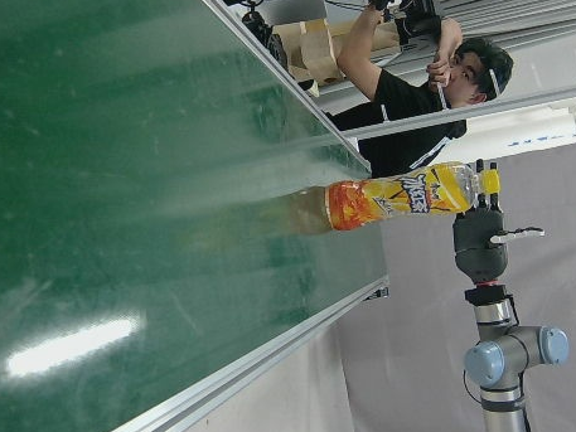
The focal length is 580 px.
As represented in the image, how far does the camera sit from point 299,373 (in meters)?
1.227

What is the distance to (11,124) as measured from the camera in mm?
200

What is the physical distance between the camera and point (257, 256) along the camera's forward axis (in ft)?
1.454

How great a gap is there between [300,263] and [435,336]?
3.740 ft

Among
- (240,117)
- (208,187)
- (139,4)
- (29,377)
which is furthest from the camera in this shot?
(240,117)

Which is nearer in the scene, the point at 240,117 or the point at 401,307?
the point at 240,117

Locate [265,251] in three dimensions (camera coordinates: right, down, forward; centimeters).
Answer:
(-1.8, 2.8, 46.4)

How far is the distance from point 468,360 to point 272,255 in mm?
780

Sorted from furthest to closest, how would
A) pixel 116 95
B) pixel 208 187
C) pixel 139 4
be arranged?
pixel 208 187
pixel 139 4
pixel 116 95

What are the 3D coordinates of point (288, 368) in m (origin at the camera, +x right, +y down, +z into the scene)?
(0.000, 0.300, 1.154)

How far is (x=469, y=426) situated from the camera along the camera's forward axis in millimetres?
1567

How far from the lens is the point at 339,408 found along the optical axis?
1537 millimetres

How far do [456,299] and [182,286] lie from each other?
1.405 meters

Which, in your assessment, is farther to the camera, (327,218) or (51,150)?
(327,218)

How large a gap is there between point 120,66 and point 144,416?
0.163m

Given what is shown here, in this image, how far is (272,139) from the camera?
54.7 centimetres

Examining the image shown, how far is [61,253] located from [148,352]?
0.236 ft

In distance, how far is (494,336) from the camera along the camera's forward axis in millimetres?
1201

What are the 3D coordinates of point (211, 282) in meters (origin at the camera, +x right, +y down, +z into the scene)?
(-0.046, 0.040, 0.348)

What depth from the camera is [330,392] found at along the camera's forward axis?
4.820 ft

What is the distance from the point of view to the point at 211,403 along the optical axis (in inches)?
12.56

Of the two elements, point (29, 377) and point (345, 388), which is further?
point (345, 388)

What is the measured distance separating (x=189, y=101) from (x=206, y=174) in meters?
0.047
